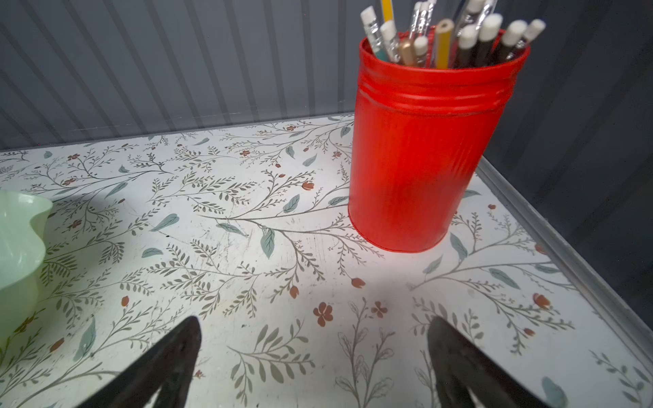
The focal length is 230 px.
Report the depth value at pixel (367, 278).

20.6 cm

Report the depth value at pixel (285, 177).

31.0 cm

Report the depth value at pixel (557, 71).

25.4 cm

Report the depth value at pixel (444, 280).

20.0 cm

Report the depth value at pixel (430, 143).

14.0 cm

